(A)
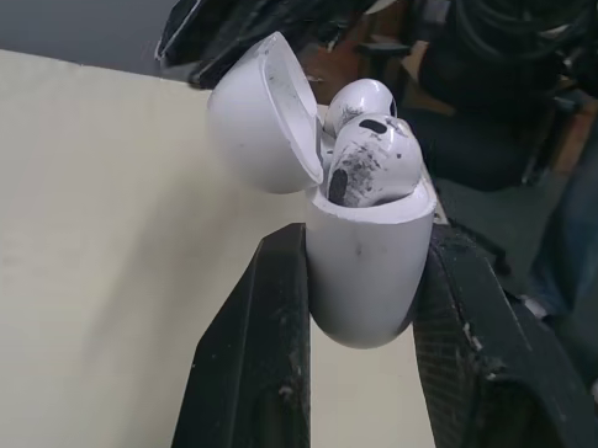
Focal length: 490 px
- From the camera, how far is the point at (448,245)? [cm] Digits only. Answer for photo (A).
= 7.6
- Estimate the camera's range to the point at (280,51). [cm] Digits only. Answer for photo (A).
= 8.6
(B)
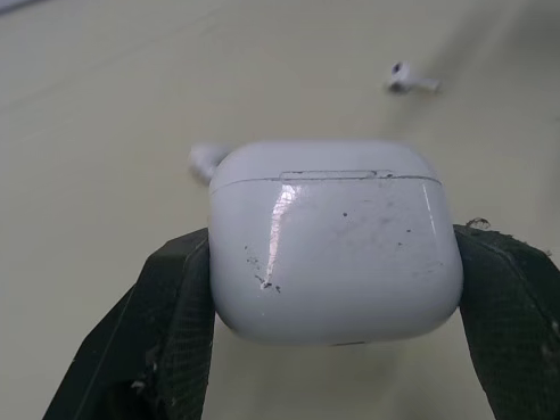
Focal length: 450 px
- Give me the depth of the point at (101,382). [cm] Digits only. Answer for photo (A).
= 19.6
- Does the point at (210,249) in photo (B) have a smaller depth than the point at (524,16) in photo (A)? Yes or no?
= Yes
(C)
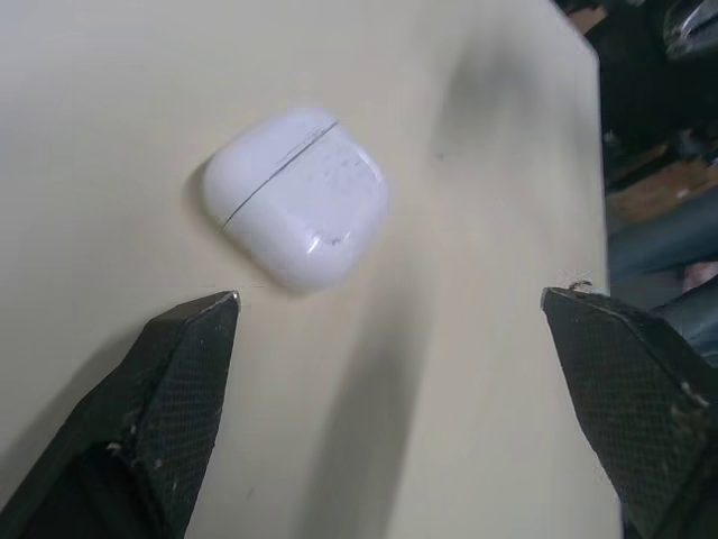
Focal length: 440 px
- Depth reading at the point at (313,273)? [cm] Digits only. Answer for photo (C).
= 10.4
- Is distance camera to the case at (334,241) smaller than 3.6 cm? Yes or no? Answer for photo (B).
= No
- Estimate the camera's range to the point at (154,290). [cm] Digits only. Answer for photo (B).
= 7.2
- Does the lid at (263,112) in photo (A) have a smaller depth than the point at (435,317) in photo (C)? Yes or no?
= Yes
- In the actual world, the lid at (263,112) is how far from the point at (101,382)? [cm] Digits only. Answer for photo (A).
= 16.3
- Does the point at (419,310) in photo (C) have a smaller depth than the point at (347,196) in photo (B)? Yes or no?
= No
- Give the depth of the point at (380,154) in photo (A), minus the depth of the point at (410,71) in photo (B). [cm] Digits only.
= -19.1
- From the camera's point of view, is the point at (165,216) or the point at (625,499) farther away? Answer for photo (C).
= point at (165,216)
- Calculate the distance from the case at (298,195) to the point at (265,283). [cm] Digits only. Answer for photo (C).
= 2.3
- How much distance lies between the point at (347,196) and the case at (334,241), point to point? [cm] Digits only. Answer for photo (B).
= 1.0
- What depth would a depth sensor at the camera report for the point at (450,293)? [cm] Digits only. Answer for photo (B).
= 8.2
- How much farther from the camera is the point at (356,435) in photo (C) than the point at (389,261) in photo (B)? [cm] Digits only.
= 2.6
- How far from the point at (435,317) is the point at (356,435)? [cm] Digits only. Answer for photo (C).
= 4.8
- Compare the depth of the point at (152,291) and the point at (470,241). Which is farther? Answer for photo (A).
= point at (152,291)
